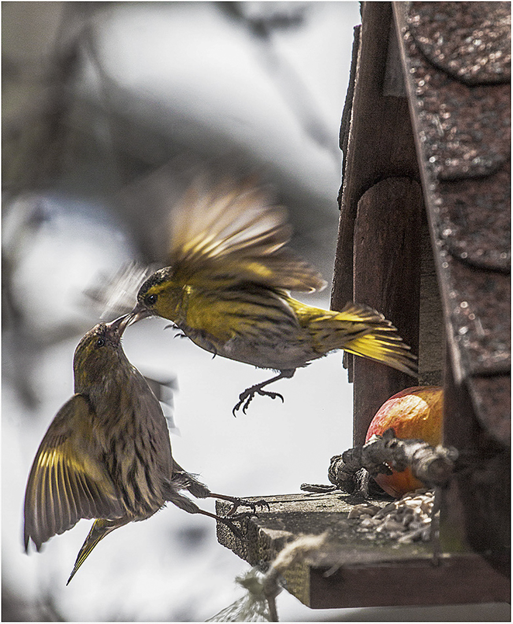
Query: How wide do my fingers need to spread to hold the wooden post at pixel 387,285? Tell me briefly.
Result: Approximately 3 centimeters.
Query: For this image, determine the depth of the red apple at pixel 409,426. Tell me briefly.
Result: About 51 centimeters.
